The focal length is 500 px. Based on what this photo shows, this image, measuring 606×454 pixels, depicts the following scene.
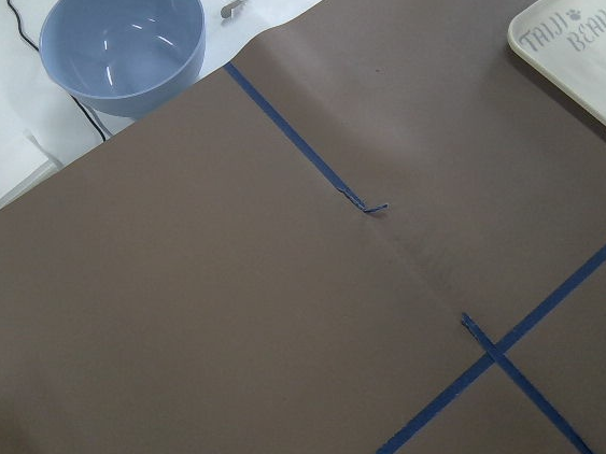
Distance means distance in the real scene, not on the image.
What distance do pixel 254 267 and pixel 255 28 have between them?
383mm

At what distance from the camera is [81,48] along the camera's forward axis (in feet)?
2.008

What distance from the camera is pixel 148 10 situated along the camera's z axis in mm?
631

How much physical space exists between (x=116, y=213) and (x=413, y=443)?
1.120ft

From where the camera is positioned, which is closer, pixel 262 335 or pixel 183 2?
pixel 262 335

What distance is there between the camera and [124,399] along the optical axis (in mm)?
426

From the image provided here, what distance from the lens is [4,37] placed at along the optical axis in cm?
69.4

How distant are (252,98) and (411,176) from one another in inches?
7.38

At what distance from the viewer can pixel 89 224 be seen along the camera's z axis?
486 mm

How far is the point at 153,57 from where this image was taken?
63.9cm

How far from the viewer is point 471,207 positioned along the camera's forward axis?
48.2 centimetres

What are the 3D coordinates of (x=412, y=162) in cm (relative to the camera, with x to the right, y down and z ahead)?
(10.9, -6.4, 50.0)

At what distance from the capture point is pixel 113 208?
491 mm

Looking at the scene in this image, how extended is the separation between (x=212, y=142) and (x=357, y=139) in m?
0.149

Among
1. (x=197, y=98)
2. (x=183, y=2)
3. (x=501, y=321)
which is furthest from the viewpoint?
(x=183, y=2)

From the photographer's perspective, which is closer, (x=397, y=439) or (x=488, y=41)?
(x=397, y=439)

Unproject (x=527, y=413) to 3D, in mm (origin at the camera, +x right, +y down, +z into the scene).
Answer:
(184, 153, 414)

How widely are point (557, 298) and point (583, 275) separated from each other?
1.35 inches

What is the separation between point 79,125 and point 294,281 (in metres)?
0.377

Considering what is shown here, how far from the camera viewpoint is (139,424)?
0.418m

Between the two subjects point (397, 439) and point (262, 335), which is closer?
point (397, 439)

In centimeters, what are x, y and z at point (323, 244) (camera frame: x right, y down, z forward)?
(1.9, 1.7, 47.2)

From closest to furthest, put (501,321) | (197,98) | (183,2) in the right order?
1. (501,321)
2. (197,98)
3. (183,2)
